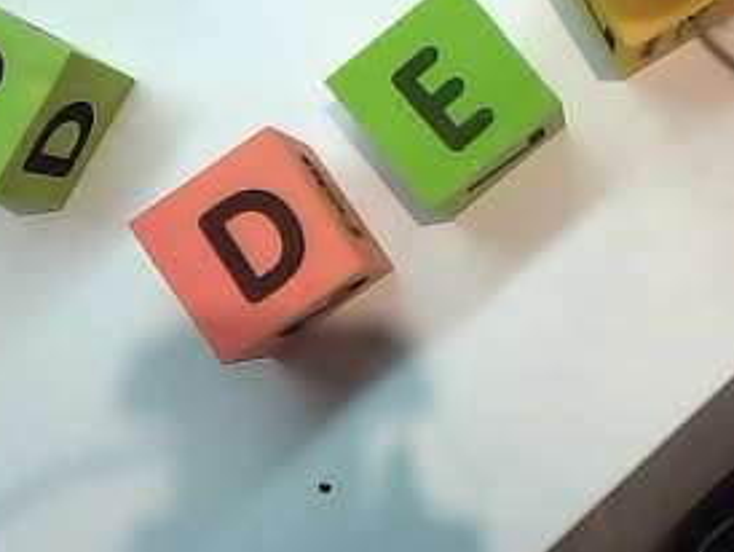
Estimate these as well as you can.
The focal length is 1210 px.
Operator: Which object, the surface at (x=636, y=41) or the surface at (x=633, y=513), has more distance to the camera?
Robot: surface at (x=633, y=513)
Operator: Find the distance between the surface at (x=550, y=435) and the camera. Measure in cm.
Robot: 39.4
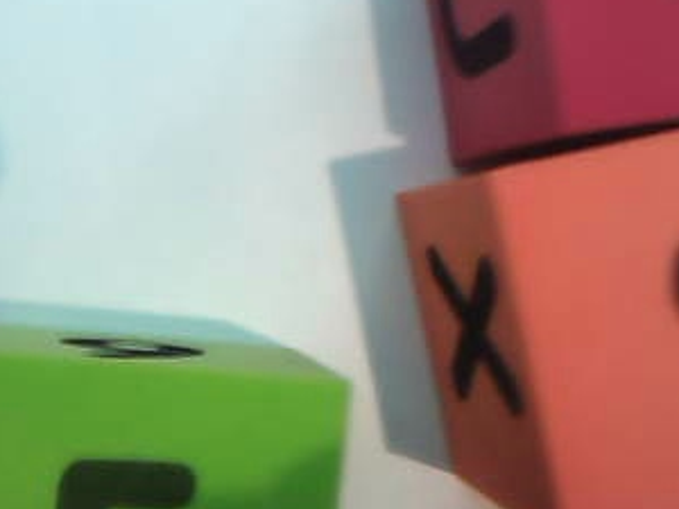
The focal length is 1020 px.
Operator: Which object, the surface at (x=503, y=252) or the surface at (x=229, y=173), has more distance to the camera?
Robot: surface at (x=229, y=173)
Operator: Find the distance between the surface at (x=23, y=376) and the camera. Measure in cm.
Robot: 12.6
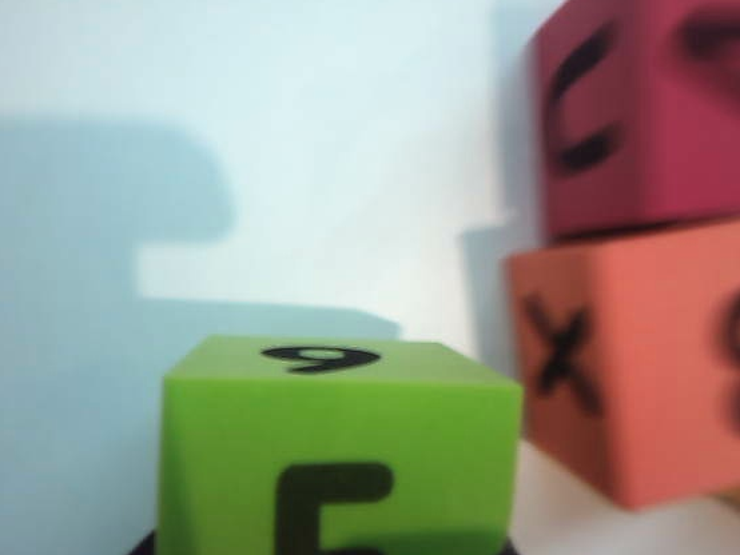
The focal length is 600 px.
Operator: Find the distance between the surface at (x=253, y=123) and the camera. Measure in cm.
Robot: 14.7
